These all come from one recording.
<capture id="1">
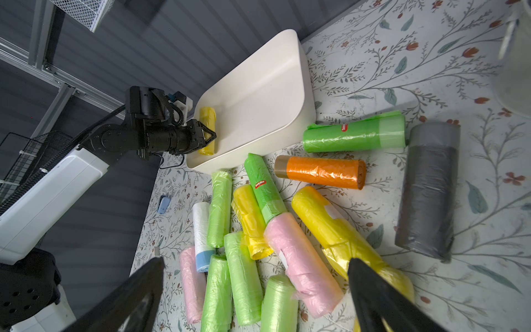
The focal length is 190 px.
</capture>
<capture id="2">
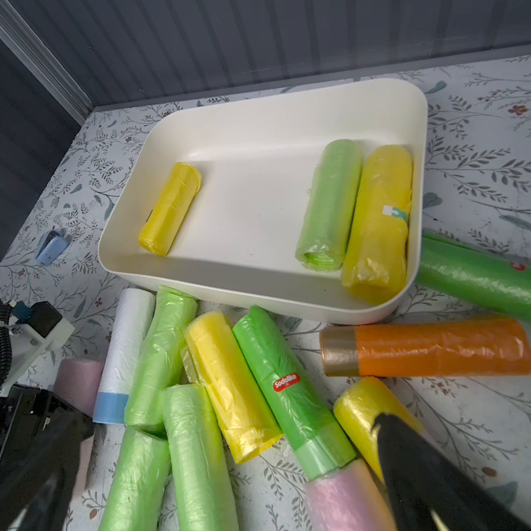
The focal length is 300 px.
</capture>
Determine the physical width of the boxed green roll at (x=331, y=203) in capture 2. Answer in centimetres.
Looks like 4.8 centimetres.
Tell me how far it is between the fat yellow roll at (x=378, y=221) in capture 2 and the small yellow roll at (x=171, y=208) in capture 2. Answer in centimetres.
About 26.5 centimetres.
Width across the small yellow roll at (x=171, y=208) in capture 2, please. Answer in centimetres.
Just about 4.4 centimetres.
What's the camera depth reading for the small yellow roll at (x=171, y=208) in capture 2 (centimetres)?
42.1 centimetres or so.
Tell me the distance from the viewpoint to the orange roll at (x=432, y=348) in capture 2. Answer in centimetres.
I'd say 23.9 centimetres.
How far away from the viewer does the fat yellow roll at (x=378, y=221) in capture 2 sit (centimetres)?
It's 29.0 centimetres away.
